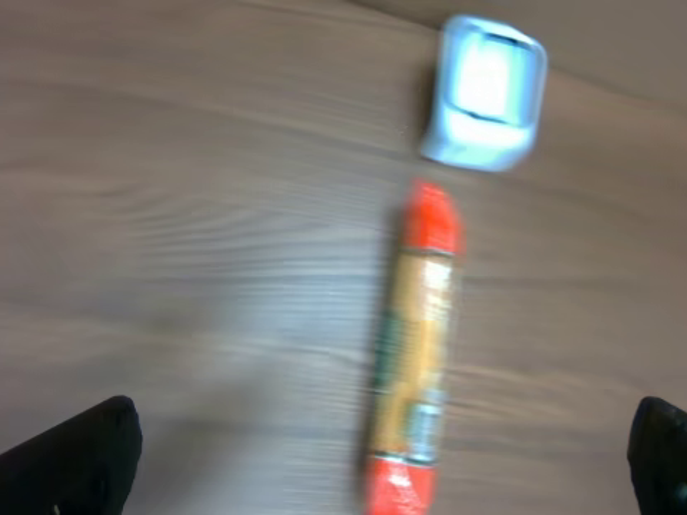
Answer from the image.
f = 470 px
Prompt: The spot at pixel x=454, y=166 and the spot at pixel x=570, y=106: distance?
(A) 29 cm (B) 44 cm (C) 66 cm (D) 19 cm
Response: D

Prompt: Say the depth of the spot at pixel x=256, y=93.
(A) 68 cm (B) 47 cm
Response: B

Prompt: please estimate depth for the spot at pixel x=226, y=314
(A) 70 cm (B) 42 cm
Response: B

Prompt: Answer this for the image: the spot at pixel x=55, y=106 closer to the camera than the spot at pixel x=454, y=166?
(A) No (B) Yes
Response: B

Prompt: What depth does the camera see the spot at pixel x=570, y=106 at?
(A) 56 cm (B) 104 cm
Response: A

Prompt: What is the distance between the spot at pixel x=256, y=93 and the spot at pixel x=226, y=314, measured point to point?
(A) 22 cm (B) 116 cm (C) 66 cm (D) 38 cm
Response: A

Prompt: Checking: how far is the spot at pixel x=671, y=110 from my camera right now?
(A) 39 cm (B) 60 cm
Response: B

